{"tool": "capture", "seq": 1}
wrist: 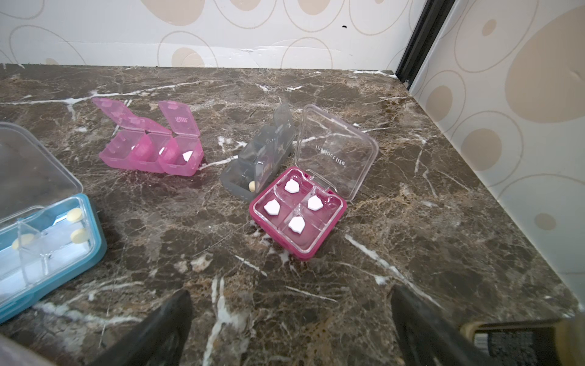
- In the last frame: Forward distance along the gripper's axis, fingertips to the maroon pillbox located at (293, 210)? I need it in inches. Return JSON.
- {"estimate_in": 3.6}
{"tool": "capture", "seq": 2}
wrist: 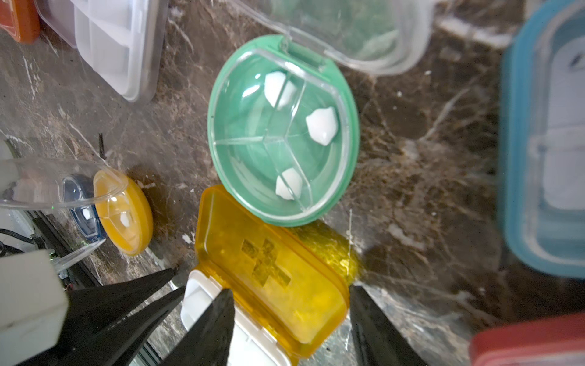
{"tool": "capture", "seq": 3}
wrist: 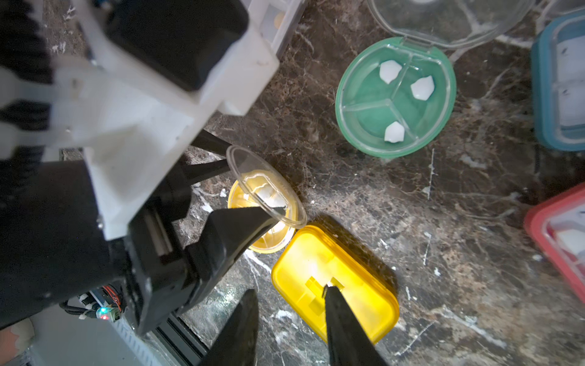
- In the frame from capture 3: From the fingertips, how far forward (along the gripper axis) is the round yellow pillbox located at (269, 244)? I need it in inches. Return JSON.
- {"estimate_in": 3.5}
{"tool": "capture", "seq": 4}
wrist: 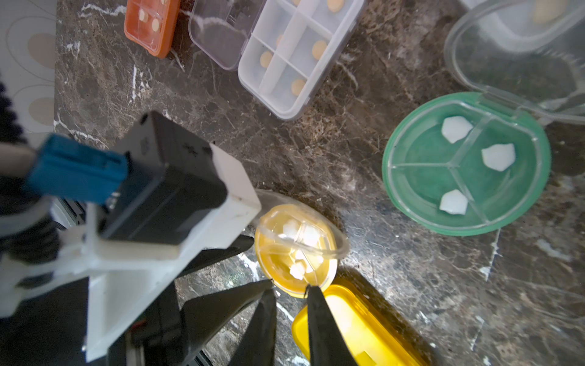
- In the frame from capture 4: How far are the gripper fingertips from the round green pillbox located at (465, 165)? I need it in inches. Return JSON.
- {"estimate_in": 4.8}
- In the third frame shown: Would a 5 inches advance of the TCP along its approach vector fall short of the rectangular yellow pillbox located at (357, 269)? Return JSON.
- {"estimate": false}
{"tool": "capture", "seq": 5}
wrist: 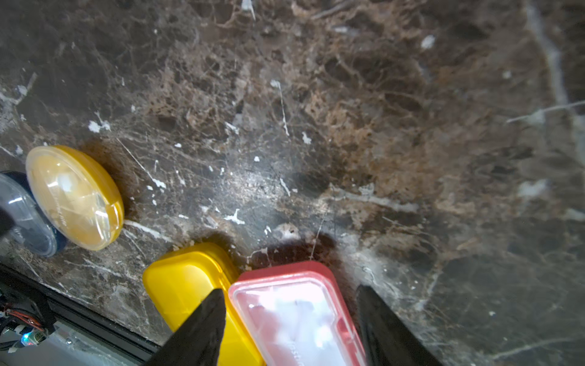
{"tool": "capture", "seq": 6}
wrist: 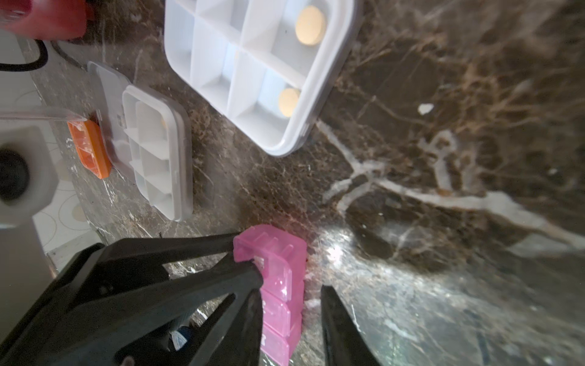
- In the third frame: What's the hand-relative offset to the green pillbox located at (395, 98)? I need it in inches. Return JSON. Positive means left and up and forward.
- {"left_in": -2.9, "up_in": 2.8, "forward_in": 3.8}
